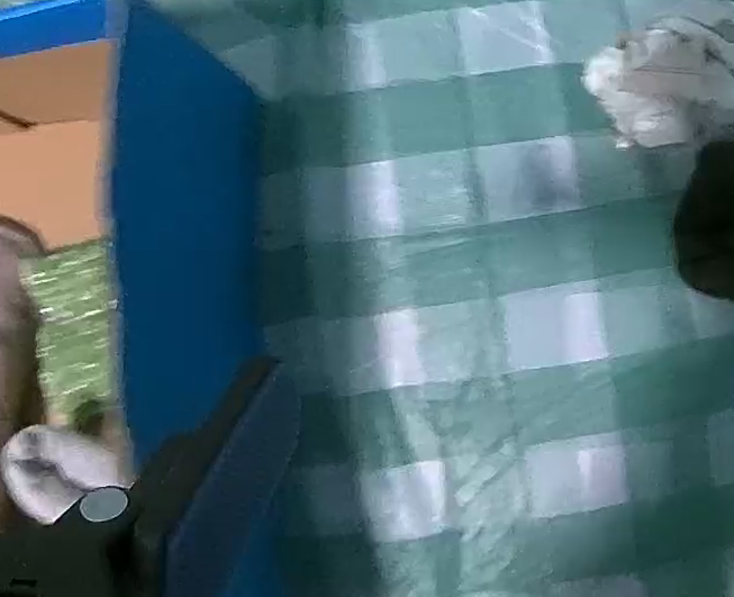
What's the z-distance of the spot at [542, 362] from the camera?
0.256 m.
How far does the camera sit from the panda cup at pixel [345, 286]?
This image doesn't seem to have a panda cup in it.
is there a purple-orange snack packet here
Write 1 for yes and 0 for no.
0
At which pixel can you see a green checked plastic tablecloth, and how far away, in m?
[519, 208], 0.258 m
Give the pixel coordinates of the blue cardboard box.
[181, 154]
